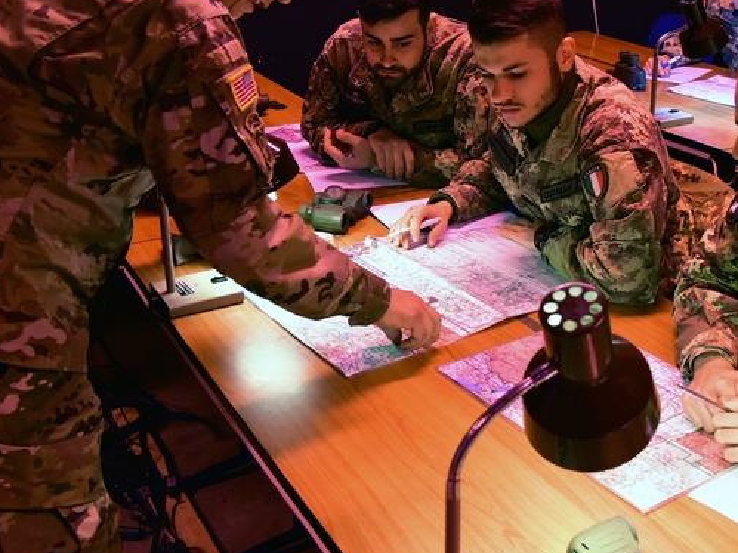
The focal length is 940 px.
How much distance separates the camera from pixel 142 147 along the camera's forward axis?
4.26 ft

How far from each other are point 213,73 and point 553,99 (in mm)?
929

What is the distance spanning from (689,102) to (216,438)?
1.99m

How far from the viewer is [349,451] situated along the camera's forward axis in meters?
1.45

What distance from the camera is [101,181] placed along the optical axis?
1342 millimetres

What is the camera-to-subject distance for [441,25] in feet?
9.15

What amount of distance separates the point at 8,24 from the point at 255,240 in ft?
1.37

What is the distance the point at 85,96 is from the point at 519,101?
3.13ft

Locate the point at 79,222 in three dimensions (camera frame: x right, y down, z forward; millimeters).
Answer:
(-391, -77, 1349)

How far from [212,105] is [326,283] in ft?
1.10

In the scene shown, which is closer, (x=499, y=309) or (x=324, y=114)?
(x=499, y=309)

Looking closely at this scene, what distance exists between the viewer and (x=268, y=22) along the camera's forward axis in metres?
3.82

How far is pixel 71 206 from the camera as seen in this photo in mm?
1327

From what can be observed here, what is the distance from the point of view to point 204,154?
126 cm

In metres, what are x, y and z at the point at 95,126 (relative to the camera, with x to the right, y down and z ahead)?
(-0.35, -0.20, 1.28)

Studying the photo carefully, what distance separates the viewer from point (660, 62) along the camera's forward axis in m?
3.76

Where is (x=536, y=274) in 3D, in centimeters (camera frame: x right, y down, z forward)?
(35, 0, 194)

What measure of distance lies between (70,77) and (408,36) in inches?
57.6

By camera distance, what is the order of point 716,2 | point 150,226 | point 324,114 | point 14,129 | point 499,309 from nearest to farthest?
point 14,129 → point 499,309 → point 150,226 → point 324,114 → point 716,2

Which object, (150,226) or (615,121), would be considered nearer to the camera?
(615,121)

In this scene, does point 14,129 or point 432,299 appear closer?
point 14,129

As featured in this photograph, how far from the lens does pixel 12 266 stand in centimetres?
130

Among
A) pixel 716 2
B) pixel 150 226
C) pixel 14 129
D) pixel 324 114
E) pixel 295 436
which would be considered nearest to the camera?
pixel 14 129
